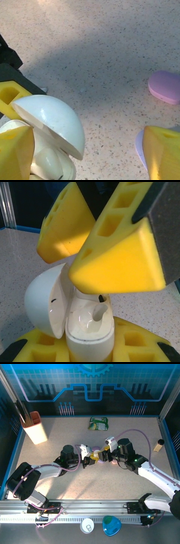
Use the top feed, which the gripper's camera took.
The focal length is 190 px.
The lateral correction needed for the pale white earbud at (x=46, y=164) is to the left.
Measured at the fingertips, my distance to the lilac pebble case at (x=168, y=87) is 8.5 inches.
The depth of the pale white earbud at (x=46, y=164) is 3.7 inches.
